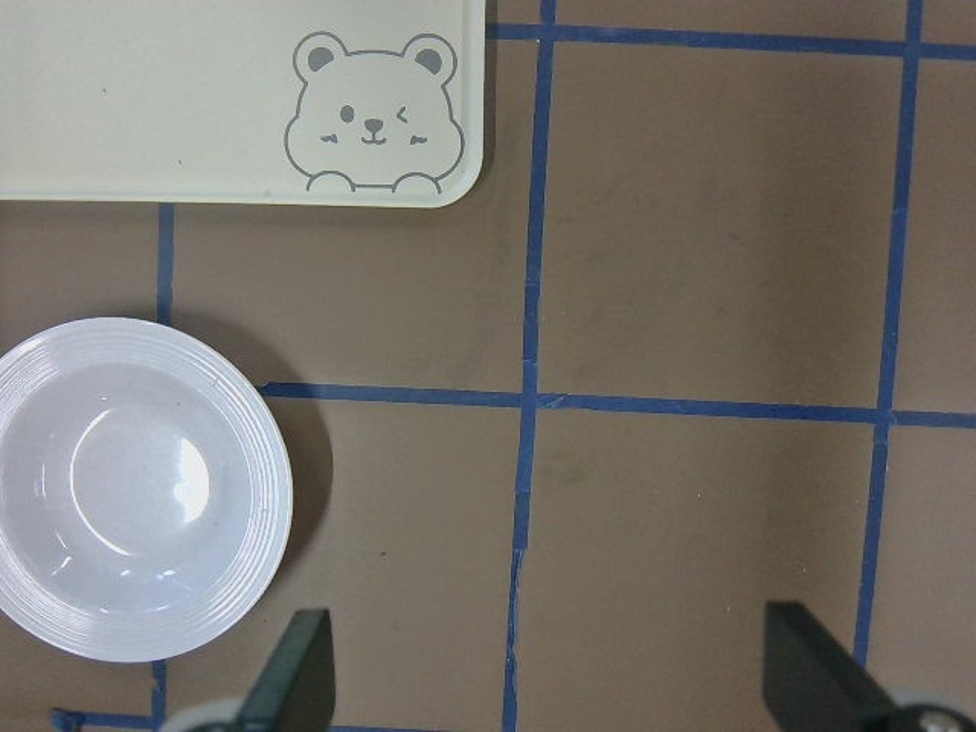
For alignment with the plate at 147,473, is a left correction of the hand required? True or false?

true

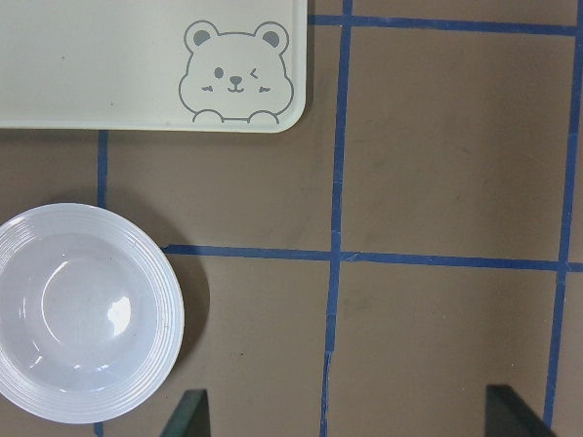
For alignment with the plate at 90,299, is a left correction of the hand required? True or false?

true

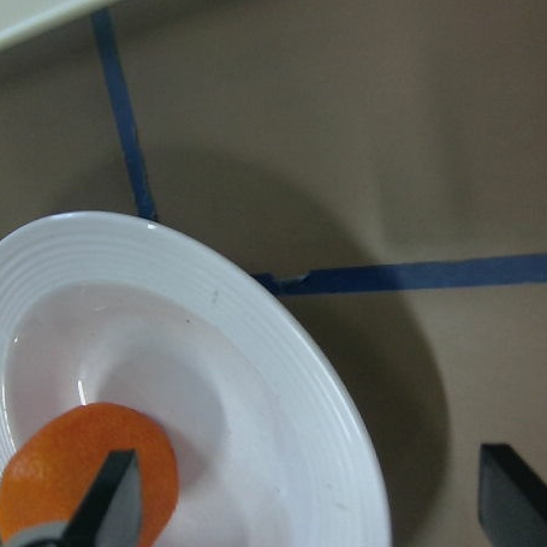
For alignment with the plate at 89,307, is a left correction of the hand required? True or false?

true

